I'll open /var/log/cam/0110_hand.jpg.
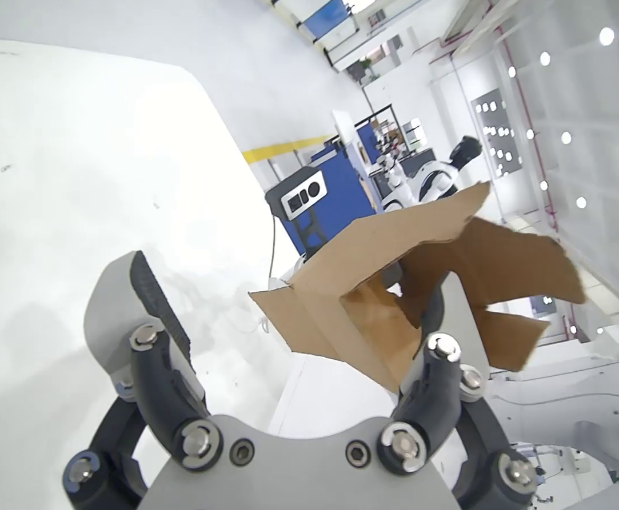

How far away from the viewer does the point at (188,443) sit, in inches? 2.3
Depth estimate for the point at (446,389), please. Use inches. 2.9
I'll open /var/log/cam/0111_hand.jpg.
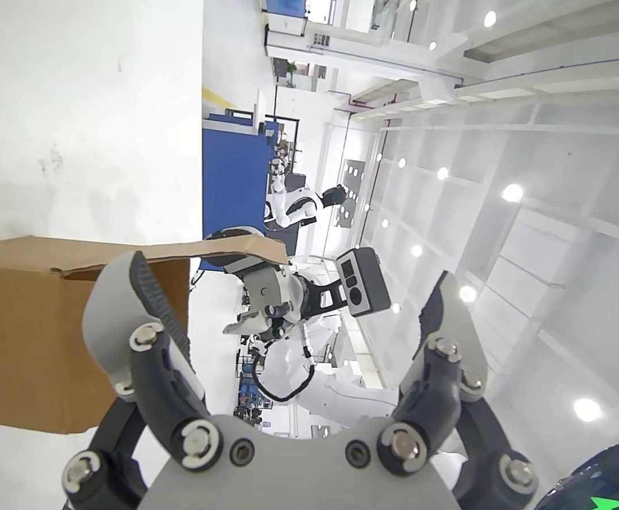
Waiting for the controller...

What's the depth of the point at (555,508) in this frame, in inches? 15.2
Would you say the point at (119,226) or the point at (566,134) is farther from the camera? point at (566,134)
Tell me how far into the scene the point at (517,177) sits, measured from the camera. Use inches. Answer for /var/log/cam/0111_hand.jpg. 179.4
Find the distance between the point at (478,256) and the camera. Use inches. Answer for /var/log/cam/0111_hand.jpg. 196.1
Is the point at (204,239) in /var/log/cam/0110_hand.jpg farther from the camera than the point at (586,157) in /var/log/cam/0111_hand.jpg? no
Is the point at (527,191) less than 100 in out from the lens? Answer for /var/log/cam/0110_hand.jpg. no
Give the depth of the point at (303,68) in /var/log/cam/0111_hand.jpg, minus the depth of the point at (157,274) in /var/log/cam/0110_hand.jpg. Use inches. 251.4
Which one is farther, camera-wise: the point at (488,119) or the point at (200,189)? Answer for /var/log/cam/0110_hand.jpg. point at (488,119)
